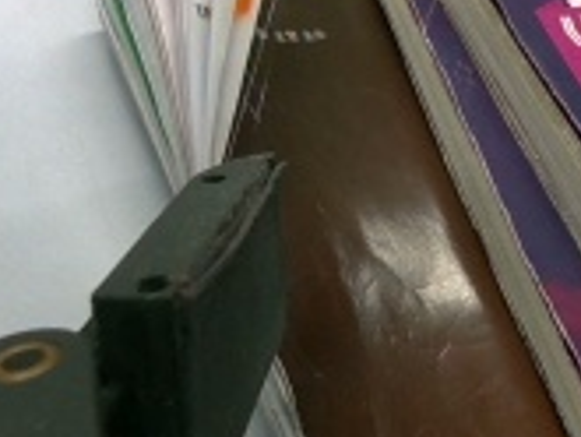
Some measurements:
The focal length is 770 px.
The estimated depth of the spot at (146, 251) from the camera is 7.8 centimeters.
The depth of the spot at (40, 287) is 14.3 centimeters.
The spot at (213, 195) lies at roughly 9.0 centimeters from the camera.
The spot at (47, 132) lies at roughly 15.8 centimeters from the camera.
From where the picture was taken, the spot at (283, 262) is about 10.0 centimeters away.
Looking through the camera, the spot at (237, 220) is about 8.5 centimeters away.
